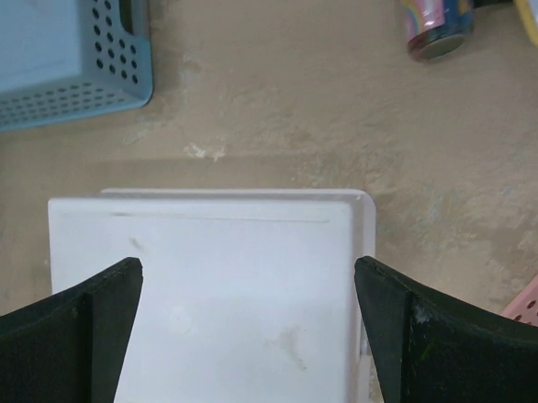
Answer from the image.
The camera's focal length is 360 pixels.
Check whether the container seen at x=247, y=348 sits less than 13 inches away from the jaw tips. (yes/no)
Yes.
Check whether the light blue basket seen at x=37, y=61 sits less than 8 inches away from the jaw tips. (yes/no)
No.
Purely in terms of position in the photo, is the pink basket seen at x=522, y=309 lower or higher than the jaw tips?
Lower.
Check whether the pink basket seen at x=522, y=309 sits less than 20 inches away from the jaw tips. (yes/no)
Yes.
